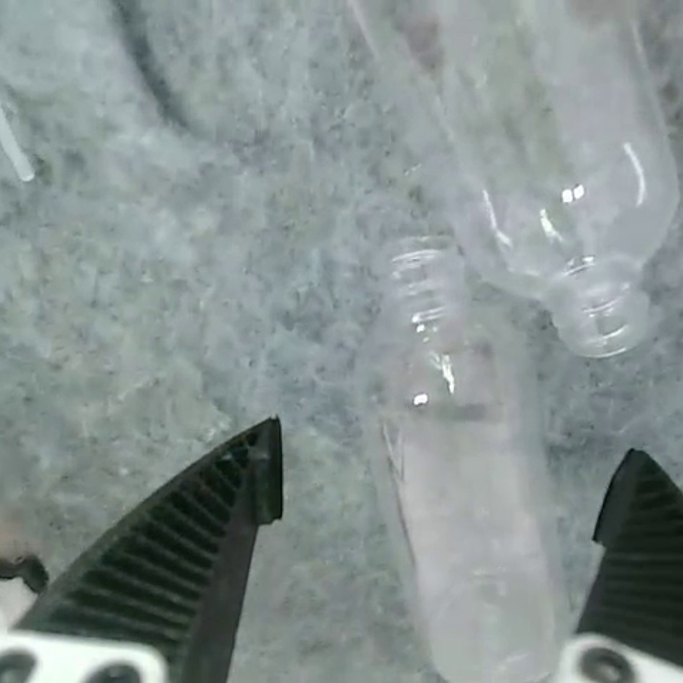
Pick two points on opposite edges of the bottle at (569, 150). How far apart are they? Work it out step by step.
Real span ≈ 5.1 cm
Opposite edges: (437, 186), (663, 126)
Span in the image = sqrt((663 - 437)^2 + (186 - 126)^2) = 234 px
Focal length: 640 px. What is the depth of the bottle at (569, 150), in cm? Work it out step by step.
Depth = focal length * real span / span in the image = 640 * 5.1 / 234 = 13.9 cm
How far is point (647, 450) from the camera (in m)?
0.183
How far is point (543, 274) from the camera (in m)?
0.161
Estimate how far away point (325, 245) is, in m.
0.158
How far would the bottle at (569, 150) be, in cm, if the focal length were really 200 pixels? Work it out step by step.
Depth = focal length * real span / span in the image = 200 * 5.1 / 234 = 4.4 cm
